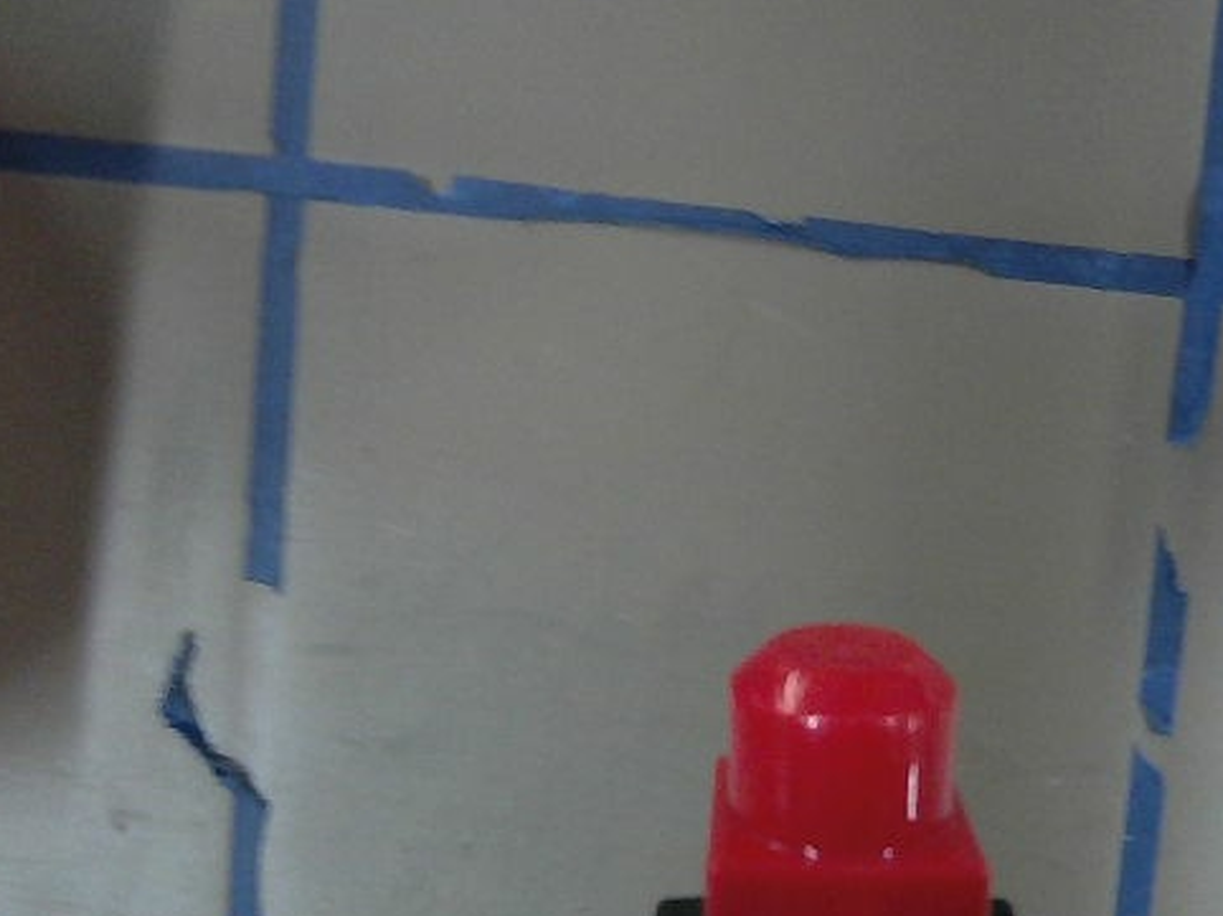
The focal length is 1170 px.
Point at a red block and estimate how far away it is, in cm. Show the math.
Position in the image: (846, 869)
Opposite edges: (709, 890), (985, 890)
Size in the image = 985 - 709 = 276 px
Actual size ≈ 3.1 cm
Distance from the camera = focal length · actual size / size in the image = 1170 · 3.1 / 276 = 13.1 cm
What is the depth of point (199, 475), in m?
0.304
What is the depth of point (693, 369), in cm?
30.3
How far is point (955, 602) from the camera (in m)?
0.310
